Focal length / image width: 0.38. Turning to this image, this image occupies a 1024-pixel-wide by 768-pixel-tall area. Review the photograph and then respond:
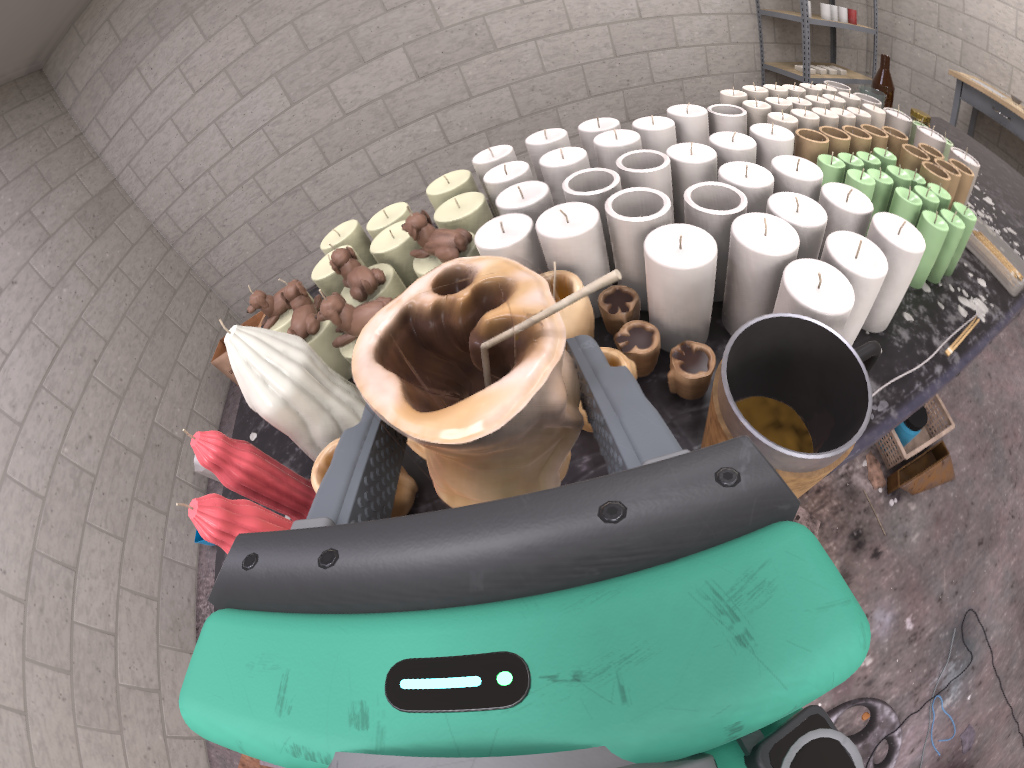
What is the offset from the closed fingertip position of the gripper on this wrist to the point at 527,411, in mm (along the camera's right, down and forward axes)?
(14, 8, -64)

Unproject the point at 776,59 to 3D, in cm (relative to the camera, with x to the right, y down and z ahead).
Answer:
(190.2, -233.4, 162.4)

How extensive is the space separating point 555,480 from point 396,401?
0.228ft

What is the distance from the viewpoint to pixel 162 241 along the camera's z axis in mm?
1720

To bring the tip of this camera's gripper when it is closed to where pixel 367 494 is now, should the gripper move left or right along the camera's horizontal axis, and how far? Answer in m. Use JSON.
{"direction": "left", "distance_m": 0.029}

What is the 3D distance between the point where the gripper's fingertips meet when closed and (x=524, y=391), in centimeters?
6.5

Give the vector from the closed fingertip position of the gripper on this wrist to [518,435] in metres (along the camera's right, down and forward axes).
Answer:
(0.012, 0.014, -0.057)

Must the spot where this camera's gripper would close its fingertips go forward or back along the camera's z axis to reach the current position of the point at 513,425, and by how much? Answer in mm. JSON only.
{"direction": "back", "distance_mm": 65}

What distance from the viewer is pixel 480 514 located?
0.064 m

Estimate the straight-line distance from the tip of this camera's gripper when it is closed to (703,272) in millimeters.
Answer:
223

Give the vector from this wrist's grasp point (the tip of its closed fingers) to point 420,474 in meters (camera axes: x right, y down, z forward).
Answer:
(-0.082, 0.093, 0.226)

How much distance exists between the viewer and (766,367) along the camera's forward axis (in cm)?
24.6

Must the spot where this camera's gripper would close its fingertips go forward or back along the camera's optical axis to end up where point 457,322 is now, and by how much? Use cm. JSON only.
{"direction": "back", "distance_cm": 2.8}

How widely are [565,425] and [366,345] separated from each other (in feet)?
0.210

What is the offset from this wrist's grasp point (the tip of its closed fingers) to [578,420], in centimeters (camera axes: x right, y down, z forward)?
(3.1, 1.2, -3.7)

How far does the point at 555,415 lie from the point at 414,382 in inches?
2.09

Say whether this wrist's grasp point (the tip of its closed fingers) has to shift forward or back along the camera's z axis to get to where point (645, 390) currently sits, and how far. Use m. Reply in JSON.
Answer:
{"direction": "forward", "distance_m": 0.201}

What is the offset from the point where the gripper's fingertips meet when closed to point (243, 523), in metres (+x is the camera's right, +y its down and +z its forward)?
(-0.202, 0.112, 0.091)

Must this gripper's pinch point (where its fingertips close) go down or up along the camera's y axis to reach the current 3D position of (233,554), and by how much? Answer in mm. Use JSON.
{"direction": "down", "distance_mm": 38}

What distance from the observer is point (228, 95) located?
51.11 inches
